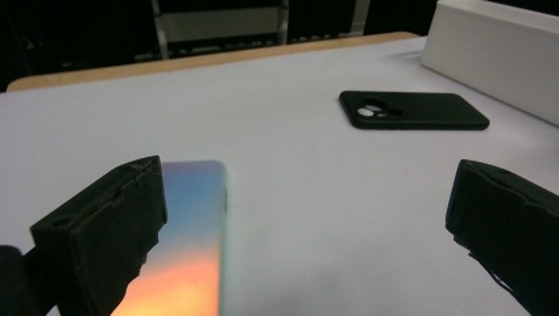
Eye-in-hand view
How far away does the gradient case at (187, 242) sit from the point where this was shot? No need to be exact. Tell me briefly.
Answer: Looks like 186 millimeters.
How far away does the spot at pixel (273, 19) sit from the point where this was shot? No need to be exact. Tell me briefly.
Answer: Looks like 1818 millimeters.
How far away does the spot at pixel (389, 129) sit from the point where this was shot? No need to be exact. Tell me briefly.
Answer: Looks like 316 millimeters.
How far away does the spot at pixel (447, 25) sit from the point where this was shot? No need to be exact. Tell me briefly.
Answer: Looks like 417 millimeters.
How far away does the spot at pixel (240, 113) sit from the point where this was shot? No need to be exact. Tell me briefly.
Answer: Looks like 325 millimeters.
How far away does the spot at pixel (132, 96) sit from the point where this was shot? No need to be exact. Tell me briefly.
Answer: Looks like 341 millimeters.
What's nearer the camera in this picture, the spot at pixel (202, 12) or the spot at pixel (338, 140)? Answer in a sentence.
Answer: That's the spot at pixel (338, 140).
